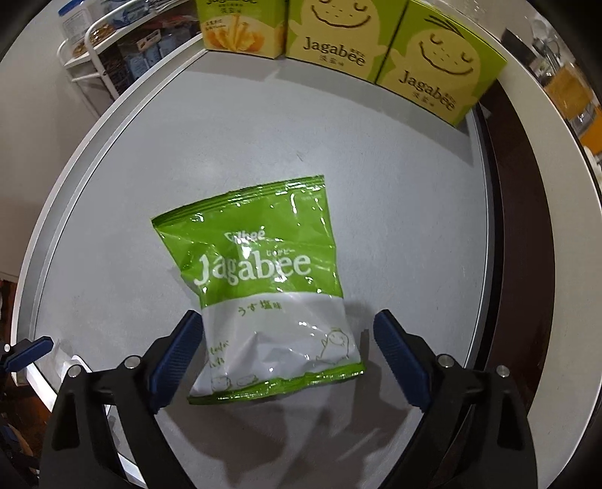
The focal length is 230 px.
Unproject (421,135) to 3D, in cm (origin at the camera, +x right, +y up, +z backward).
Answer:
(13.2, 11.8, -18.3)

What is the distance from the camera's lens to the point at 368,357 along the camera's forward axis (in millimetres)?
134

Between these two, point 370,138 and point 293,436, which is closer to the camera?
point 293,436

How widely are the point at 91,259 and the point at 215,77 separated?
8.61 inches

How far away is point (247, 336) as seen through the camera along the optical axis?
10.3 cm

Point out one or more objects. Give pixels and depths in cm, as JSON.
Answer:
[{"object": "grey table", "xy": [150, 158], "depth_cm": 16.1}]

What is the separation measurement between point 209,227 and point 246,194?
2.6cm

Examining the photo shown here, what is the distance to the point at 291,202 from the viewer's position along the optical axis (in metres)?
0.121

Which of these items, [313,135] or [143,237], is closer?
[143,237]

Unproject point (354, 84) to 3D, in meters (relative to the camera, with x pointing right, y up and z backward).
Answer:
(0.070, 0.182, -0.195)

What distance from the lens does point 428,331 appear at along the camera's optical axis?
0.139 m

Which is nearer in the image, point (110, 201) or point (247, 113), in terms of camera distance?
point (110, 201)

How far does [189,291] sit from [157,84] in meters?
0.245

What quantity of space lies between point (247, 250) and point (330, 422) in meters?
0.123

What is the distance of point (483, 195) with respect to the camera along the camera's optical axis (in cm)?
17.3

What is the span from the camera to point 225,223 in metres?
0.115

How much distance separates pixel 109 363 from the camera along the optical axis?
120 millimetres

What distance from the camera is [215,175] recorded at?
159 millimetres
